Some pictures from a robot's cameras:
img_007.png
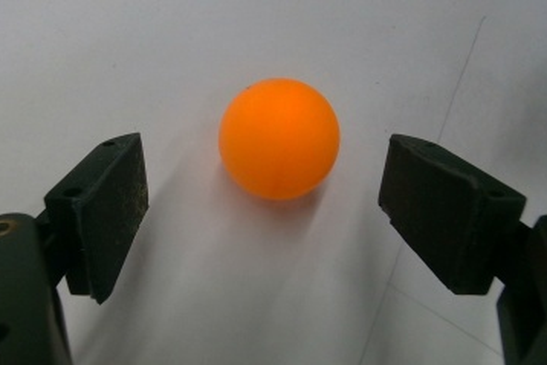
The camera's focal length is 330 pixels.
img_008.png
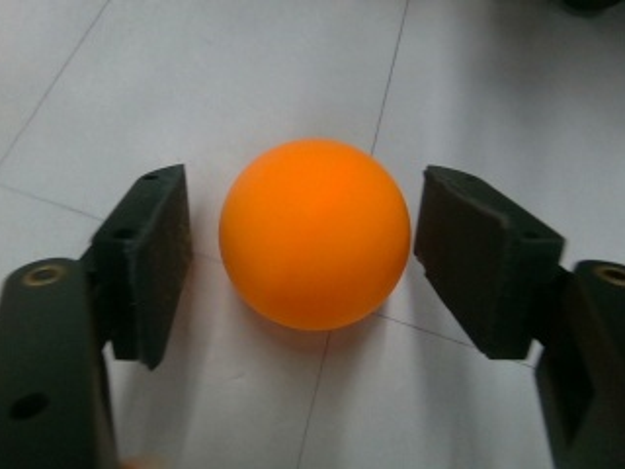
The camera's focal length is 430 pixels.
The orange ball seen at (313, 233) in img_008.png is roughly 3.8 centimetres across.
